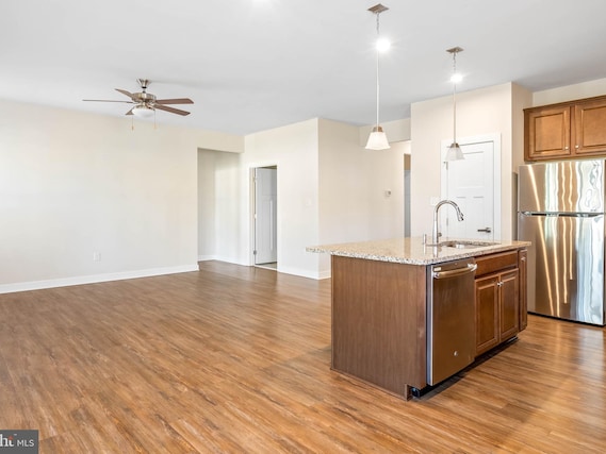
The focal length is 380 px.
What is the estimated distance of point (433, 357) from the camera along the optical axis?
7.56 feet

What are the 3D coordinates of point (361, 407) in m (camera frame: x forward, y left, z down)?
(2.23, -0.34, 1.05)

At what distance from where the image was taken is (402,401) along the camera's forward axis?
231cm

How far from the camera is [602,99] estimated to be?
404 centimetres

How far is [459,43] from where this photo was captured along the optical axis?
346 cm

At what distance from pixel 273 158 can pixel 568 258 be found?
4952 millimetres

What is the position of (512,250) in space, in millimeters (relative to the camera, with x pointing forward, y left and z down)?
(3150, -1729, 194)

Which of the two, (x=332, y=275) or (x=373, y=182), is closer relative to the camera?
(x=332, y=275)

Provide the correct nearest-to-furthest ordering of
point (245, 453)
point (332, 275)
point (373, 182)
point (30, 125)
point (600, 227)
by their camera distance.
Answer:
point (245, 453) → point (332, 275) → point (600, 227) → point (30, 125) → point (373, 182)

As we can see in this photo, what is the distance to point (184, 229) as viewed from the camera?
7.20 m

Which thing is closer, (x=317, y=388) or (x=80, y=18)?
(x=317, y=388)

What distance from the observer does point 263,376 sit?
2.65 m

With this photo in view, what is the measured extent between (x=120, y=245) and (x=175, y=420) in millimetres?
4948

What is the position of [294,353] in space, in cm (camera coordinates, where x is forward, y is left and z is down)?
(309, 7, 102)

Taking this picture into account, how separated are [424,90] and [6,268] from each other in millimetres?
6117

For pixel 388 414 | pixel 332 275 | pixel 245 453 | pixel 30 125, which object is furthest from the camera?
pixel 30 125

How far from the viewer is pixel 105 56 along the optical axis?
12.5ft

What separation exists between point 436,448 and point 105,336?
296 centimetres

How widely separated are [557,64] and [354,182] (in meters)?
3.53

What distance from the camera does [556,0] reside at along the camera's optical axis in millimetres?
2761

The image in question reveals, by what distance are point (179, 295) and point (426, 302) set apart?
3.85 m

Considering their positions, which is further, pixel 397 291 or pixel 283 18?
pixel 283 18

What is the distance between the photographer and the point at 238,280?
20.7 feet
